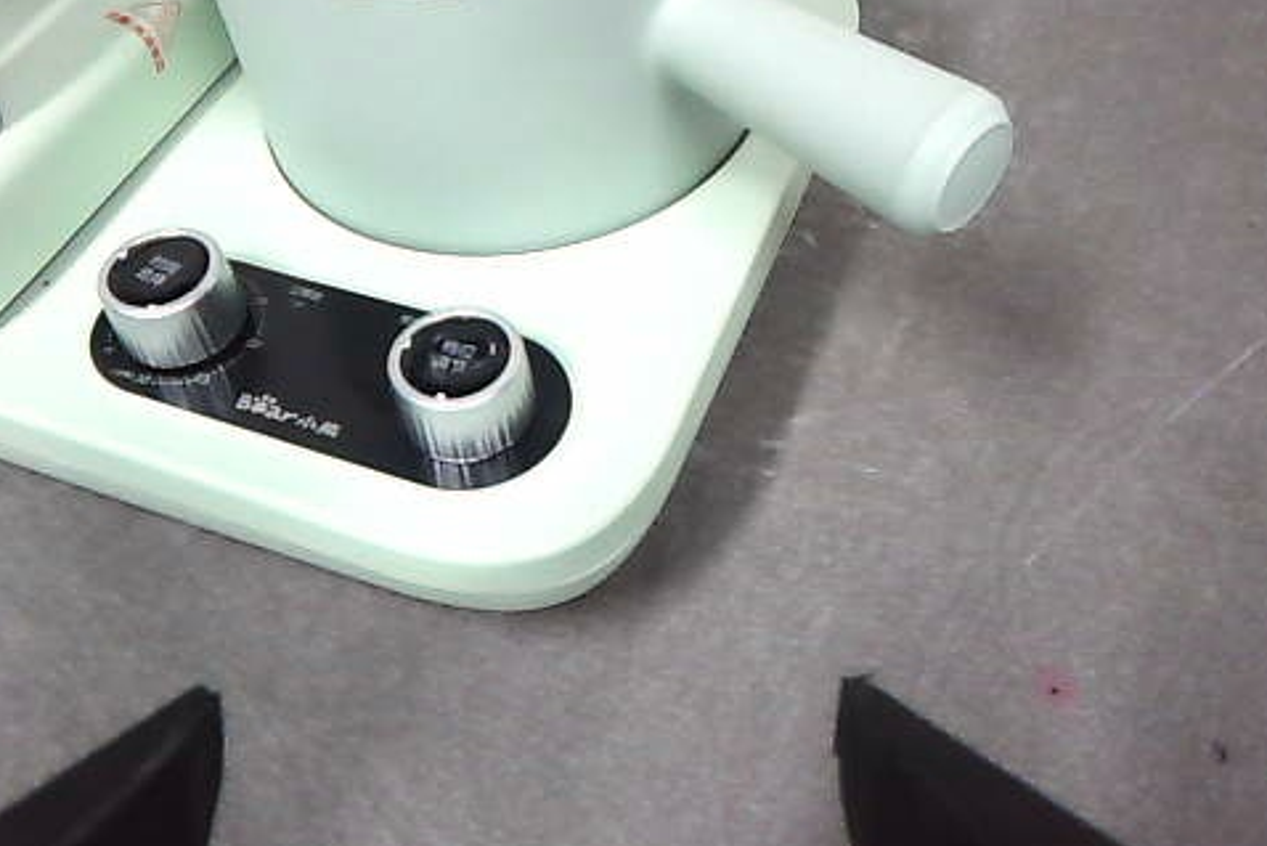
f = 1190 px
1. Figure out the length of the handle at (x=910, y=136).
around 8.6 centimetres
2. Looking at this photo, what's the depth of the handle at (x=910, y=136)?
around 24.1 centimetres
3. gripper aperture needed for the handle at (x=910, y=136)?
around 2.8 centimetres
